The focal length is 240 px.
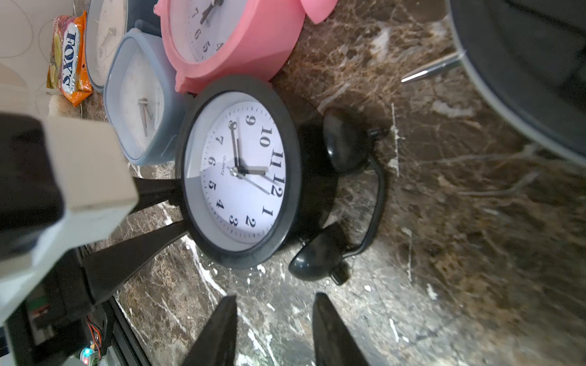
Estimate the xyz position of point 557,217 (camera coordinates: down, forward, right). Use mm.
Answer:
(12, 99, 97)

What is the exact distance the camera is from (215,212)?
0.156 metres

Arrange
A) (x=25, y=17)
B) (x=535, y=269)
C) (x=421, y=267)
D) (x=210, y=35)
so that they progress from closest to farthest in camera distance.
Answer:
(x=535, y=269) → (x=421, y=267) → (x=210, y=35) → (x=25, y=17)

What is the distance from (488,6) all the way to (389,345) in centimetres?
13.8

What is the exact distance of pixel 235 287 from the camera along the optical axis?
0.193 m

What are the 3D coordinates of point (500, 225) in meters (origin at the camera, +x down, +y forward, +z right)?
(0.016, 0.107, 0.084)

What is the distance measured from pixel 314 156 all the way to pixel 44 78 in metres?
0.642

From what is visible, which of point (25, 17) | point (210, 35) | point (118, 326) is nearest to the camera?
point (210, 35)

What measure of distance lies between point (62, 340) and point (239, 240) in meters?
0.091

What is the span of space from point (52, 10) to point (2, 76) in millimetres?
150

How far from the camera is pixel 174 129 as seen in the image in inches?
7.19

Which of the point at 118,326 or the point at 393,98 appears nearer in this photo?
the point at 393,98

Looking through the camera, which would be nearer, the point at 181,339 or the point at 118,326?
the point at 181,339

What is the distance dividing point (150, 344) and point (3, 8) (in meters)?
0.589

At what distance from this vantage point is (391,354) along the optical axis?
0.133m

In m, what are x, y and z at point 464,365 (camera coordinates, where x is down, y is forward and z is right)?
(0.074, 0.117, 0.075)

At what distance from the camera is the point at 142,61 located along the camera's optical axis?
189mm

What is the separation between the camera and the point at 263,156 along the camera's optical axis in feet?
0.441

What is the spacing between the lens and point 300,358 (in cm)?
16.3

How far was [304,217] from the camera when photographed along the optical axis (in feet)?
0.390

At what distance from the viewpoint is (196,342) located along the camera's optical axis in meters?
0.070

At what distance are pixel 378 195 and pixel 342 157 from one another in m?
0.029

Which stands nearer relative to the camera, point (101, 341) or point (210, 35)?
point (210, 35)
